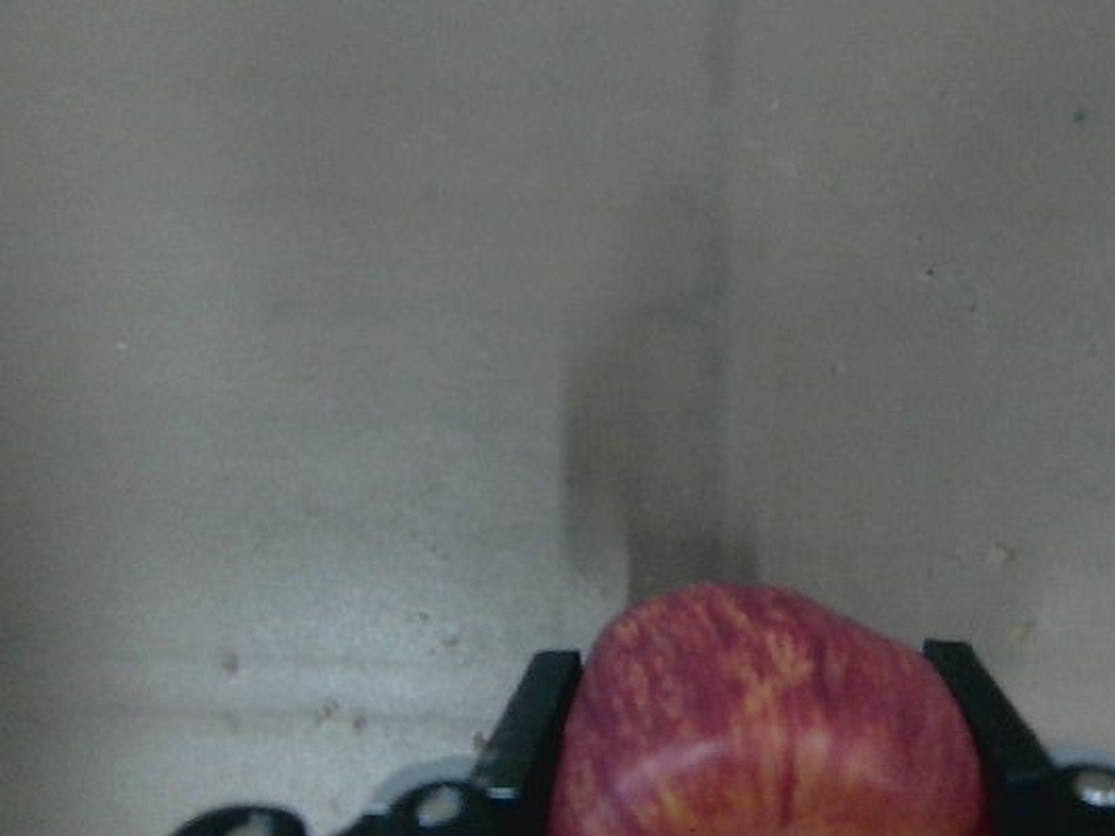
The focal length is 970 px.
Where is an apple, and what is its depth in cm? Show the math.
Location: (742, 717)
Opposite edges: (569, 715), (960, 715)
Apparent size = 960 - 569 = 391 px
True size ≈ 5.2 cm
Depth = focal length · true size / apparent size = 970 · 5.2 / 391 = 12.9 cm
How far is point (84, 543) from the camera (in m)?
0.175
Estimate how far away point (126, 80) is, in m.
0.170
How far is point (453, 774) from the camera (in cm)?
17.6
